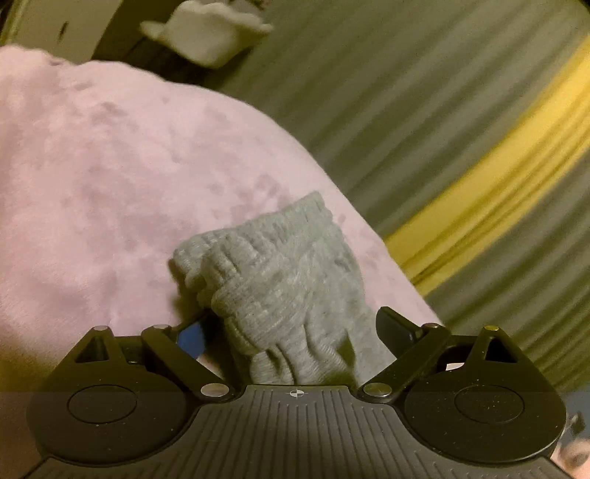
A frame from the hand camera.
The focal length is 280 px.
- How far does the camera sit from point (416, 276) (centimetres)?
- Looks like 111.4 cm.
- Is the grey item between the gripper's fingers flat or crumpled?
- Crumpled
- Find how much deeper point (489, 179) is than the pink blanket @ (111, 184) in this image. Measure in centimetres.
- Roughly 72.8 cm farther from the camera.
- What's the distance from my viewpoint to point (235, 105) (centimetres)?
- Estimated at 44.6 cm.
- depth of point (428, 99)
Measure in centimetres.
- Close to 92.1 cm.
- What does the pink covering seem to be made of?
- It seems to be made of soft, plush fabric.
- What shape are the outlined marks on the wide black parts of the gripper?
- They are rounded, like ovals or circles.
